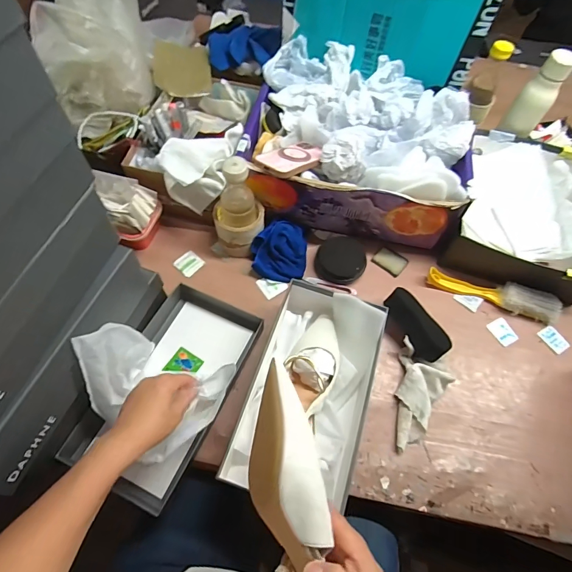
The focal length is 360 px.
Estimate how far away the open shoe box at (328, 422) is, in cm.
53.2
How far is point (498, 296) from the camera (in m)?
0.64
